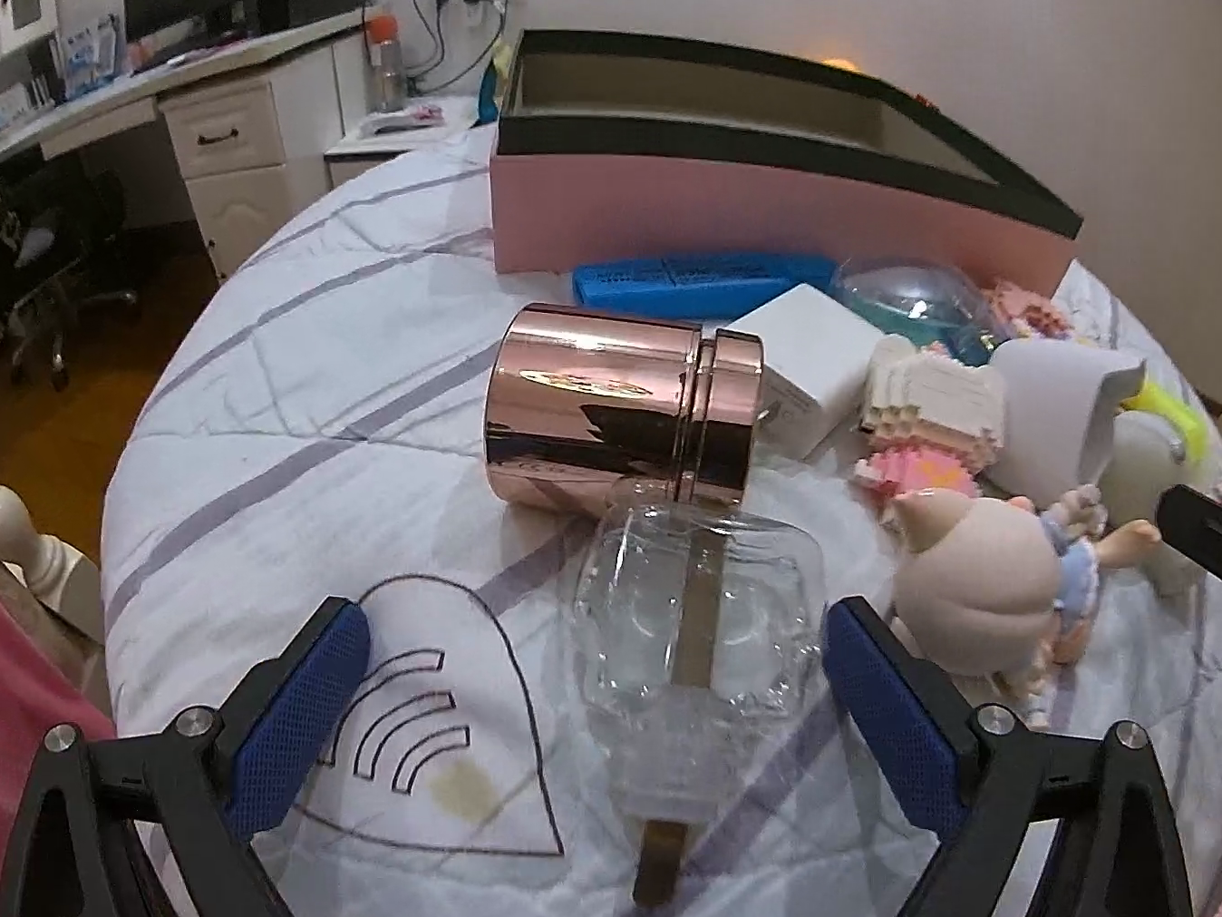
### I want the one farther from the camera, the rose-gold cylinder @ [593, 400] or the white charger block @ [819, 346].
The white charger block is farther.

